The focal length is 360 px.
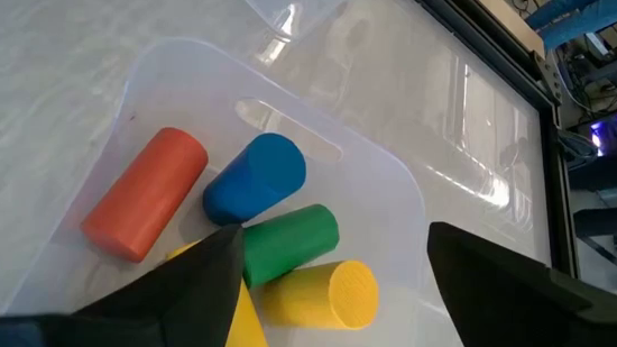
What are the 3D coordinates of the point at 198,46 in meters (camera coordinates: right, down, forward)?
(-0.073, -0.083, 0.239)

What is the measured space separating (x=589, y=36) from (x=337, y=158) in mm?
3930

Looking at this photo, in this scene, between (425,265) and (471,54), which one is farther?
(471,54)

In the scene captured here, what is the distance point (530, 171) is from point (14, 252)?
1.576 feet

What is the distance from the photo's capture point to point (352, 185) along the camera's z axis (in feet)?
0.889

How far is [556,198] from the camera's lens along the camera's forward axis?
0.423 meters

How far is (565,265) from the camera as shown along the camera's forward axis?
376 millimetres

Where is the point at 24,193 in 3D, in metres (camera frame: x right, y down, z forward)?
(-0.128, 0.009, 0.159)

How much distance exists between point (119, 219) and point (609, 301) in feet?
0.501

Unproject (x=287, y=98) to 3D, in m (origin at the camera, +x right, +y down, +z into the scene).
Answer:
(-0.015, -0.054, 0.266)

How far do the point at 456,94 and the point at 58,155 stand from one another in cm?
37.0

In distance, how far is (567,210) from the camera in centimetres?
41.2

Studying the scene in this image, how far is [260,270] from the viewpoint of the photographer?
0.175 metres

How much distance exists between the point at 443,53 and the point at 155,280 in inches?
16.65

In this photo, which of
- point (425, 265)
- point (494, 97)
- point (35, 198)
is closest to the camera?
point (35, 198)

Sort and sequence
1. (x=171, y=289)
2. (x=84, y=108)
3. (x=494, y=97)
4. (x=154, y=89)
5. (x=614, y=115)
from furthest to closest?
(x=614, y=115)
(x=494, y=97)
(x=154, y=89)
(x=84, y=108)
(x=171, y=289)

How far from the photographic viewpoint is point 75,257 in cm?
16.1

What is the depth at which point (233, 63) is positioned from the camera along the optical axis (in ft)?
0.822

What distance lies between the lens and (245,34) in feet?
0.871

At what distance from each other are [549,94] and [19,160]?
1.849 feet

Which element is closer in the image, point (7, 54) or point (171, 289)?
point (171, 289)

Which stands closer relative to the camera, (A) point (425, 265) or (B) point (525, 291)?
(B) point (525, 291)

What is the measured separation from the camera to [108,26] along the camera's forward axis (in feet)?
0.687
